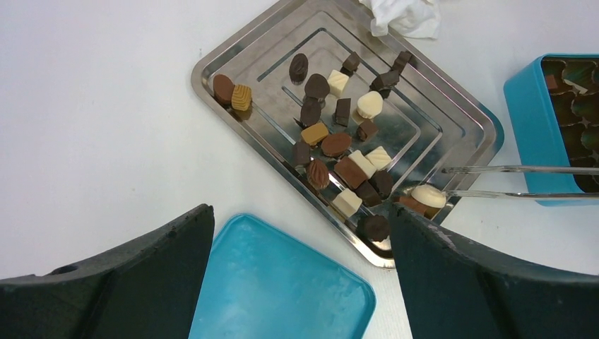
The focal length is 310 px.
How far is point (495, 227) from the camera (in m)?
0.370
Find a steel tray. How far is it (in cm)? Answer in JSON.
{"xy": [439, 132], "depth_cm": 39.8}
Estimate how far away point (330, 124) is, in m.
0.384
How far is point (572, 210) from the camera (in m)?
0.385
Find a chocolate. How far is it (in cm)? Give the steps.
Location: (298, 66)
Edges: (296, 84), (300, 53)
Span in the image = sqrt((300 - 296)^2 + (84 - 53)^2) = 31 px
Physical span: about 4.0 cm
Distance from the camera = focal length * physical span / span in the image = 310 * 4.0 / 31 = 40.0 cm
